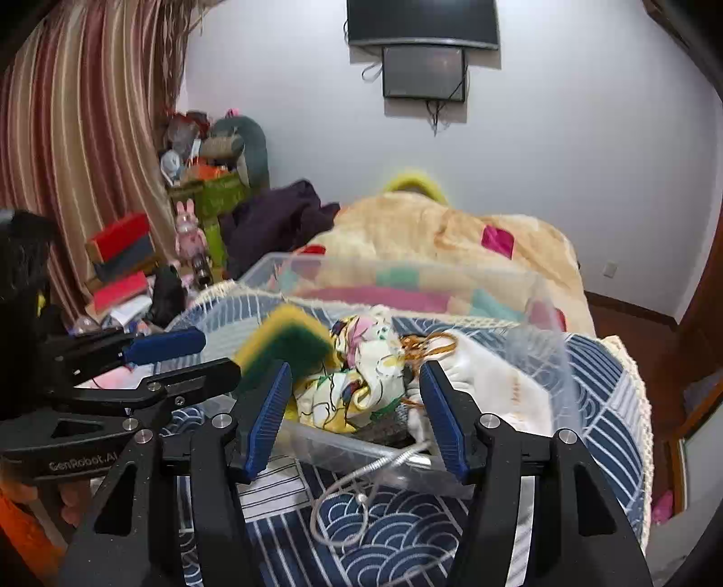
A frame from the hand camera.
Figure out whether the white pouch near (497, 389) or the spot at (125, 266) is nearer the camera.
In the depth comparison of the spot at (125, 266) and the white pouch near (497, 389), the closer one is the white pouch near (497, 389).
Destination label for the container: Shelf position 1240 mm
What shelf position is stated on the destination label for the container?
1240 mm
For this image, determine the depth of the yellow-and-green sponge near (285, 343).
The estimated depth of the yellow-and-green sponge near (285, 343) from the camera is 14.5 cm.
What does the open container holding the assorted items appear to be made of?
It appears to be made of clear plastic.
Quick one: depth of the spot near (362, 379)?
The z-distance from the camera to the spot near (362, 379) is 12.7 cm.
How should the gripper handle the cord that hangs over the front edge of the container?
Grasp gently and avoid snagging it.
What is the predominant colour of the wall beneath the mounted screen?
White
